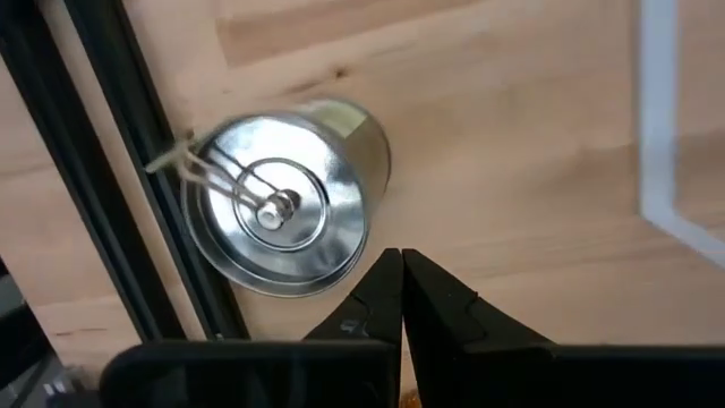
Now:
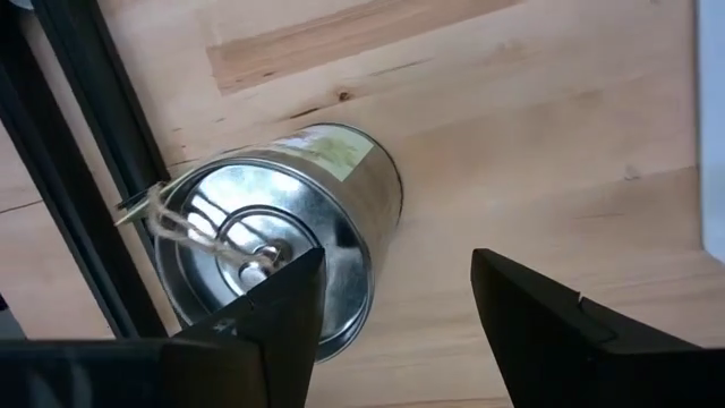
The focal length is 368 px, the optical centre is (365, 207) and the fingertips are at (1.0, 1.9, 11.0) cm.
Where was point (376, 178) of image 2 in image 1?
[370, 144]
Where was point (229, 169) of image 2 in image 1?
[249, 123]
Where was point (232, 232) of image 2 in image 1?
[247, 182]
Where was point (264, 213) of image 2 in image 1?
[277, 165]
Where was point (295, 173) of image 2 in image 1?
[308, 130]
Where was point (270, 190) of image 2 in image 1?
[285, 144]
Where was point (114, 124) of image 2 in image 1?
[125, 91]
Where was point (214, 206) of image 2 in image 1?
[230, 160]
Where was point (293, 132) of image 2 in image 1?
[295, 102]
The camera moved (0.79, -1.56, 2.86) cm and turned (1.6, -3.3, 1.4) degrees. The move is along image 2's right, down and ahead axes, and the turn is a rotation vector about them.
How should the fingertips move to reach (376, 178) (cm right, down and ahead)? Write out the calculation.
In image 1: (370, 144)
Lens distortion: small
With the camera's turn undone = (370, 144) rotated by (-1.6, 3.3, -1.4) degrees = (390, 154)
Disparity in y = 154 - 178 = -24 px
Pixels from centre = 154 - 207 = -53 px
Depth = (focal length · move down - pixels from centre · move ahead) / disparity = (368 · (-1.56) - (-53) · 2.86) / (-24) = (-574.08 - (-151.58)) / (-24) = -422.5 / (-24) = 17.6 cm
Right of the camera = (x - centre x) · depth / focal length = (376 - 365) · 17.6 / 368 = 0.5 cm
Down from the camera = (y - centre y) · depth / focal length = (178 - 207) · 17.6 / 368 = -1.4 cm
From the fingertips = (right, down, depth) - fingertips = (0.5, -1.4, 17.6) - (1.0, 1.9, 11.0) = (-0.5, -3.3, 6.6) cm
Is that point where the fingertips would close? no
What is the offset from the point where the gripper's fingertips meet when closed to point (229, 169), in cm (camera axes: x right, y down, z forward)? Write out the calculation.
In image 1: (249, 123)
Lens distortion: small
With the camera's turn undone = (249, 123) rotated by (-1.6, 3.3, -1.4) degrees = (271, 138)
Disparity in x = 271 - 229 = 42 px
Pixels from centre = 271 - 365 = -94 px
Depth = (focal length · move right - pixels from centre · move ahead) / disparity = (368 · 0.79 - (-94) · 2.86) / 42 = (290.72 - (-268.84)) / 42 = 559.56 / 42 = 13.3 cm
Right of the camera = (x - centre x) · depth / focal length = (229 - 365) · 13.3 / 368 = -4.9 cm
Down from the camera = (y - centre y) · depth / focal length = (169 - 207) · 13.3 / 368 = -1.4 cm
From the fingertips = (right, down, depth) - fingertips = (-4.9, -1.4, 13.3) - (1.0, 1.9, 11.0) = (-5.9, -3.3, 2.3) cm
Is that point where the fingertips would close? no
